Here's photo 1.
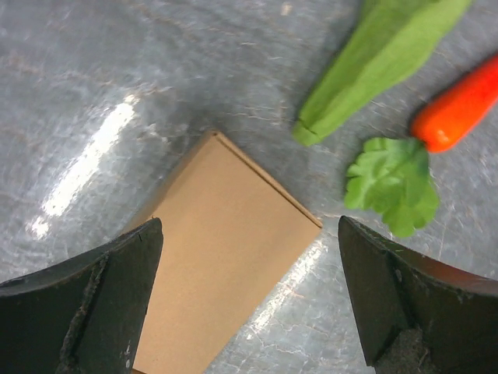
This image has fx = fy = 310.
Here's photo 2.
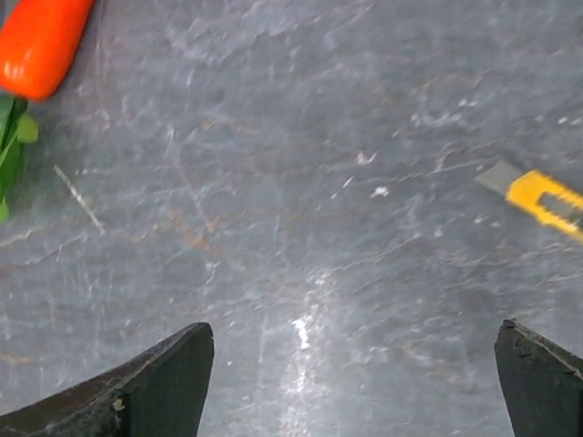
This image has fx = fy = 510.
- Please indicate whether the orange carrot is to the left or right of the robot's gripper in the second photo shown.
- Left.
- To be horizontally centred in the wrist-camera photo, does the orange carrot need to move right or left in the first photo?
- Left.
